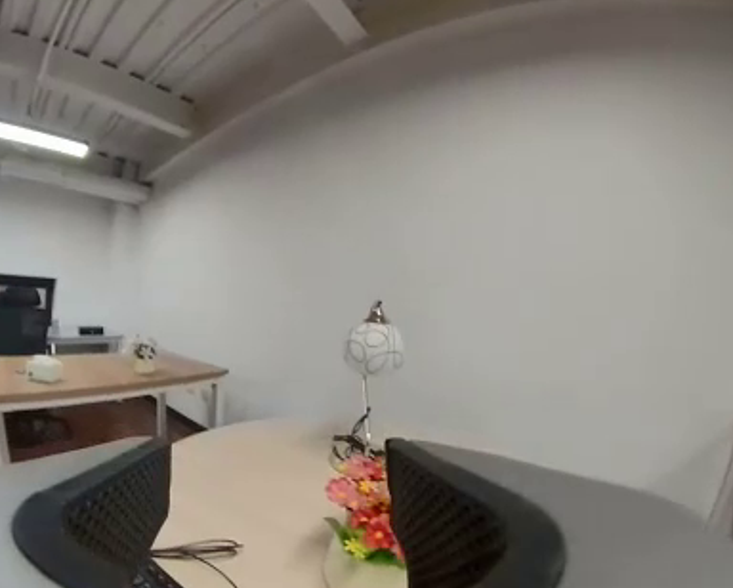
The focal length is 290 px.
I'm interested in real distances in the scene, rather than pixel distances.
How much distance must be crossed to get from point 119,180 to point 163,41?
1.719 m

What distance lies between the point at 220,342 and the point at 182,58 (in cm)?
220.7

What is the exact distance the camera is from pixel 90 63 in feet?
3.651

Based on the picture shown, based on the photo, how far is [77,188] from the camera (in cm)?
187.6

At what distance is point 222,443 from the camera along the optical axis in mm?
648

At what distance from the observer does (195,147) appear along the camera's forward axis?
2089mm

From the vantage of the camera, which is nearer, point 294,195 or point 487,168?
point 487,168

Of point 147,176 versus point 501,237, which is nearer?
point 501,237

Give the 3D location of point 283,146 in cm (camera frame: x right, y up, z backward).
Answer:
(-50.6, 99.4, -173.6)

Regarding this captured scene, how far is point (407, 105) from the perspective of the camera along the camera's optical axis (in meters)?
1.425

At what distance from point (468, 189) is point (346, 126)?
79.1 centimetres

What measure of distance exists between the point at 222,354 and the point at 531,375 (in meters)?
1.862

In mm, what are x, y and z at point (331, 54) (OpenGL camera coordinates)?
(-126, 1483, -1498)

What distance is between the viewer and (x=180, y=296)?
83.72 inches

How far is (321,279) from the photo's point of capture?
1.588 metres

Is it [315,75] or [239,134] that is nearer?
[315,75]

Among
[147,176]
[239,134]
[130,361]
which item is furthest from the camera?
[147,176]

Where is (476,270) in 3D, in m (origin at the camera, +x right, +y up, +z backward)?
(0.483, 0.102, -1.295)

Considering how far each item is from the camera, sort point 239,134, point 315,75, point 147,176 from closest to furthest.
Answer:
point 315,75, point 239,134, point 147,176

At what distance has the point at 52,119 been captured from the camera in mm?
1462

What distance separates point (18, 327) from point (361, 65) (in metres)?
3.218

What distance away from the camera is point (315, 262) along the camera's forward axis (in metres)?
1.609

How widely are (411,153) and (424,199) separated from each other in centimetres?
25.6
